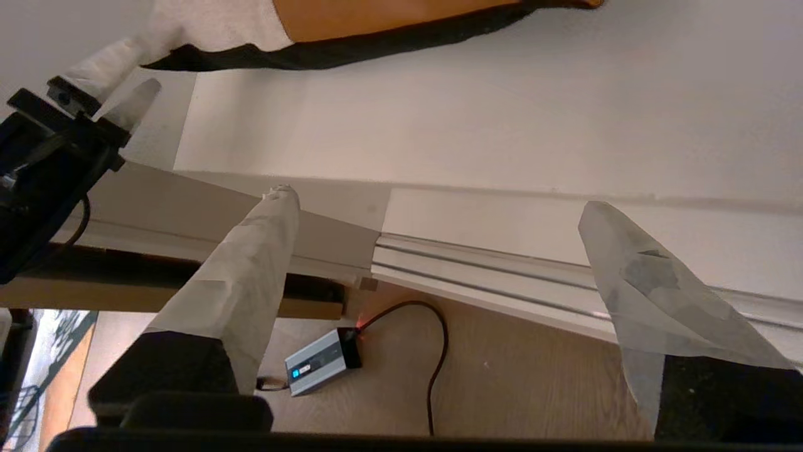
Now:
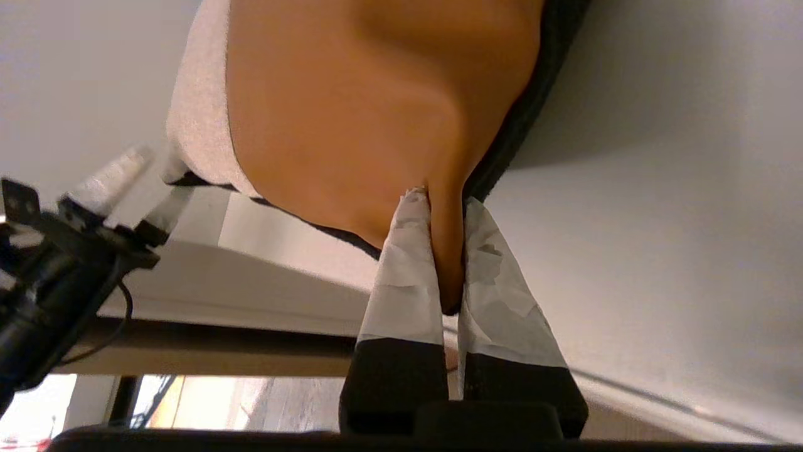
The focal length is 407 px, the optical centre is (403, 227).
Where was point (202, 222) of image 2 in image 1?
[155, 144]
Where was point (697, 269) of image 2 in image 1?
[677, 123]
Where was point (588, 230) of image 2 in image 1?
[593, 106]
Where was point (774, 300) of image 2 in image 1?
[728, 136]
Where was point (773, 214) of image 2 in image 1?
[731, 79]
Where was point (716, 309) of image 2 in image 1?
[689, 148]
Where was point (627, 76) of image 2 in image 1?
out of view
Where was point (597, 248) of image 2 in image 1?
[600, 118]
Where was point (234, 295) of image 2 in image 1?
[188, 225]
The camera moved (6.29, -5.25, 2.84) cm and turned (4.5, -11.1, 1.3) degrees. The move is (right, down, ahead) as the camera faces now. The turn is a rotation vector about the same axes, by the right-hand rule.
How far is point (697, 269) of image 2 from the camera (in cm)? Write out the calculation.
Same point in image 1: (677, 123)
Lens distortion: small
With the camera's turn undone = (677, 123) rotated by (-4.5, 11.1, -1.3) degrees = (801, 134)
Disparity in y = 134 − 269 = -135 px
Pixels from centre = 134 − 227 = -93 px
Depth = (focal length × move down − pixels from centre × move ahead) / disparity = (407 × (-5.25) − (-93) × 2.84) / (-135) = (-2136.75 − (-264.12)) / (-135) = -1872.63 / (-135) = 13.9 cm
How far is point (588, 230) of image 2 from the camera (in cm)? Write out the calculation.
Same point in image 1: (593, 106)
Lens distortion: small
With the camera's turn undone = (593, 106) rotated by (-4.5, 11.1, -1.3) degrees = (691, 122)
Disparity in y = 122 − 230 = -108 px
Pixels from centre = 122 − 227 = -105 px
Depth = (focal length × move down − pixels from centre × move ahead) / disparity = (407 × (-5.25) − (-105) × 2.84) / (-108) = (-2136.75 − (-298.2)) / (-108) = -1838.55 / (-108) = 17.0 cm
